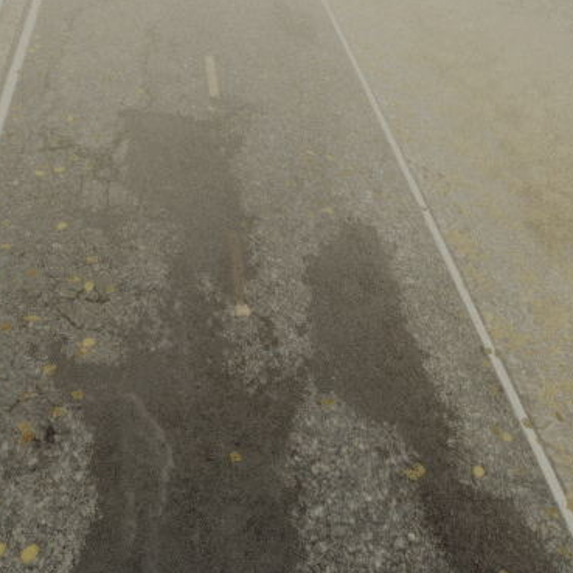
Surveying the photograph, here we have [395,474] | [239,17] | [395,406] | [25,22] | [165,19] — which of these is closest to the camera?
[395,474]

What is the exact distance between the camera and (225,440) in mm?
5309

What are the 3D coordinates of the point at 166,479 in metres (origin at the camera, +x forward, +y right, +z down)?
(4.86, -1.22, 1.92)

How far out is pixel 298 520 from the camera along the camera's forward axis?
200 inches

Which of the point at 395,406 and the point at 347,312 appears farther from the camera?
the point at 347,312

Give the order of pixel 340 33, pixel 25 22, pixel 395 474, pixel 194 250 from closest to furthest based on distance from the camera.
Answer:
1. pixel 395 474
2. pixel 194 250
3. pixel 25 22
4. pixel 340 33

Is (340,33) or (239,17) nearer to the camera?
(239,17)

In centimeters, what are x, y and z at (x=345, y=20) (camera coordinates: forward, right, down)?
(1390, 151, -728)

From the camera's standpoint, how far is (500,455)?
255 inches

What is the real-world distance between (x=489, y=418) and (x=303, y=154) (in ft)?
16.8

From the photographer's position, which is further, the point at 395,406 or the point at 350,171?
the point at 350,171

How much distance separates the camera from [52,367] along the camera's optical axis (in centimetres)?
515

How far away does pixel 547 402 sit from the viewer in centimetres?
743

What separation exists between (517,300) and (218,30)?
825 centimetres

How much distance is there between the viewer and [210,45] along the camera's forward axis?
34.2 feet

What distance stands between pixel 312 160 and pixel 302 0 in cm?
710

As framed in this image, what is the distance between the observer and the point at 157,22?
1046 cm

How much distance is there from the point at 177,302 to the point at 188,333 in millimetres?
475

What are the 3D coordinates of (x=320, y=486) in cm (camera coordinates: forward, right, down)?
(537, 31, 209)

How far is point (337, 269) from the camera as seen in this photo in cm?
748

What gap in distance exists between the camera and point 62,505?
442 centimetres

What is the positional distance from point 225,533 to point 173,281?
304cm

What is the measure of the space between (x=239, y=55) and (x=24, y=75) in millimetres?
4506
